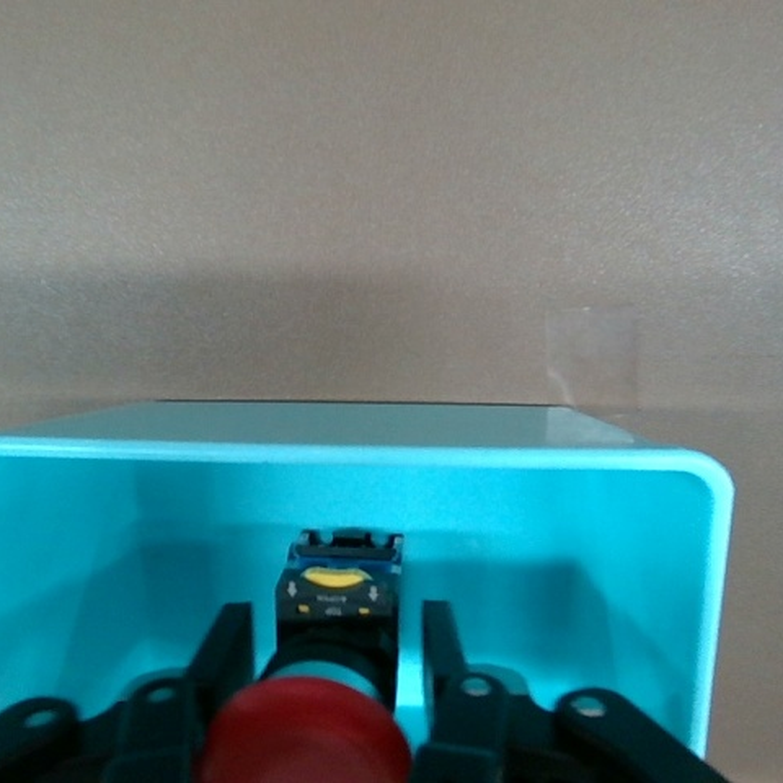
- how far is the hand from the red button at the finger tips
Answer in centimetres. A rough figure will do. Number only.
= 6
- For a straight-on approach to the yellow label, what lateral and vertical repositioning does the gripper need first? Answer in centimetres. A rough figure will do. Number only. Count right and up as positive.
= 0, 2
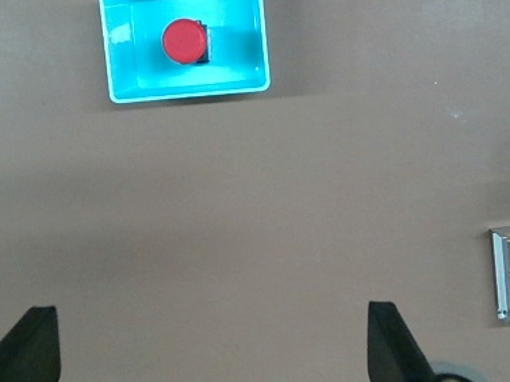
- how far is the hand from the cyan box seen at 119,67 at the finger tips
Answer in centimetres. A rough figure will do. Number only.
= 37
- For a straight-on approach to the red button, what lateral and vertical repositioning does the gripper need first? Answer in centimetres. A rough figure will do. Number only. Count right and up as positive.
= -5, 10
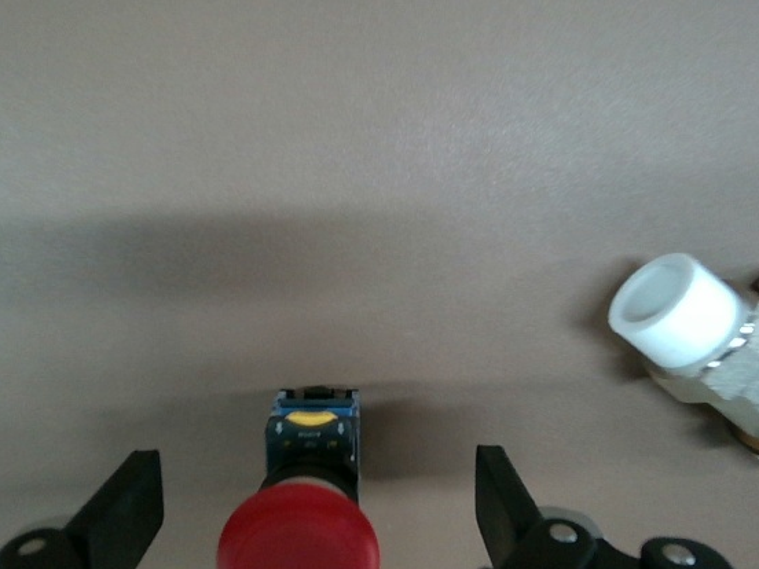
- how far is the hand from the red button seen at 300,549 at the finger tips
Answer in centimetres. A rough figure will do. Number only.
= 4
